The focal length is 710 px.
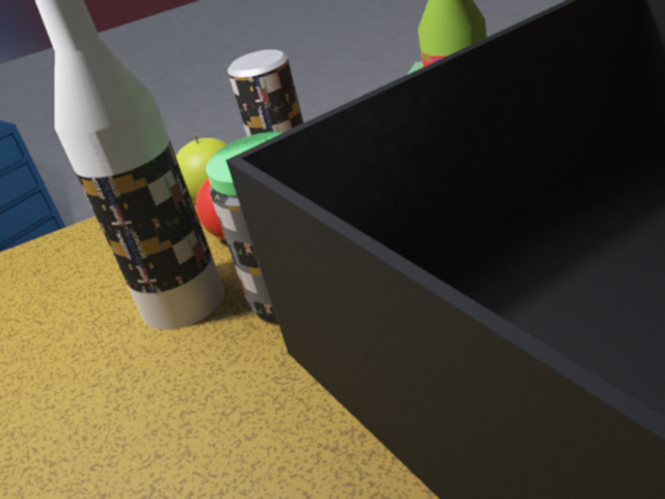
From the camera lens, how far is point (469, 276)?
1.898ft

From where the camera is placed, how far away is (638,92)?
650mm

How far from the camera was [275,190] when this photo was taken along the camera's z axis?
40.9cm

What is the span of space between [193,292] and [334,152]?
186mm

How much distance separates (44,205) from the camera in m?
2.111

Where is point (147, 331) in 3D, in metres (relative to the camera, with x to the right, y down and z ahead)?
(-0.159, 0.070, 0.612)

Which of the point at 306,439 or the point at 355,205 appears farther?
the point at 355,205

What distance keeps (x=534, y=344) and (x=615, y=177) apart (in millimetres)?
440

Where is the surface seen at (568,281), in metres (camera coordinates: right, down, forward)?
(0.182, 0.024, 0.548)

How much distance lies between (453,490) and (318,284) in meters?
0.137

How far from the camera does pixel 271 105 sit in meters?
0.759

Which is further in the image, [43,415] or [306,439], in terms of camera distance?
[43,415]

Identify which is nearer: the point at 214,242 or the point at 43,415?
the point at 43,415

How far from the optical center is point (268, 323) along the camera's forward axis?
1.922ft

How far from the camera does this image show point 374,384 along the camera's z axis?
0.419 metres

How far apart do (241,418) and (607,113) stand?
0.421 m

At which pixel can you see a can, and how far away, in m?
(265,93), 0.751 m

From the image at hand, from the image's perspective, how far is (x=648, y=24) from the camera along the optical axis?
0.609m
